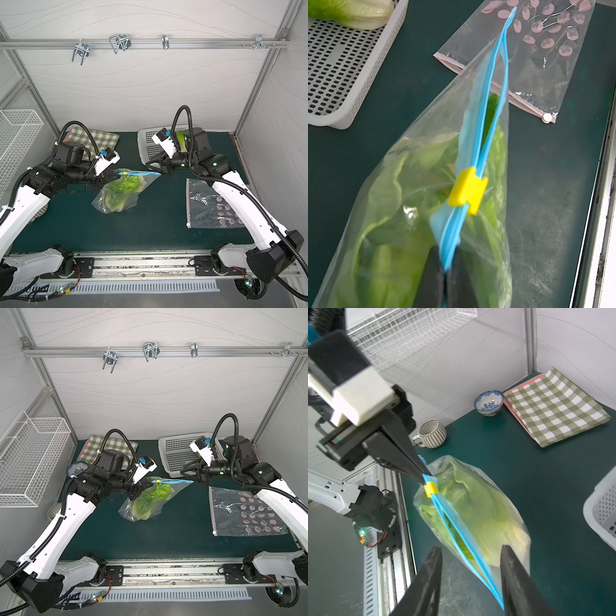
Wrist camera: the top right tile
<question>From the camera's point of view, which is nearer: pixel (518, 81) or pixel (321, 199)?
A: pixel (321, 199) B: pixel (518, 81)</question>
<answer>A</answer>
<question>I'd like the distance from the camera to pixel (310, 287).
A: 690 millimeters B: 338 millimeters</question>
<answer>B</answer>
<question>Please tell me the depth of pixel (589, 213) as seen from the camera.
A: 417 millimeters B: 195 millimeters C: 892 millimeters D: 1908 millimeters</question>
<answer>A</answer>
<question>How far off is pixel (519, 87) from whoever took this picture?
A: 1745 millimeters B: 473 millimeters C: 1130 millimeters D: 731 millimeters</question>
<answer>B</answer>
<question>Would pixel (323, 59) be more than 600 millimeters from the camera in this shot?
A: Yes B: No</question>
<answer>B</answer>
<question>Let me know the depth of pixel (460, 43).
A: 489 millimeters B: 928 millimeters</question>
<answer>A</answer>
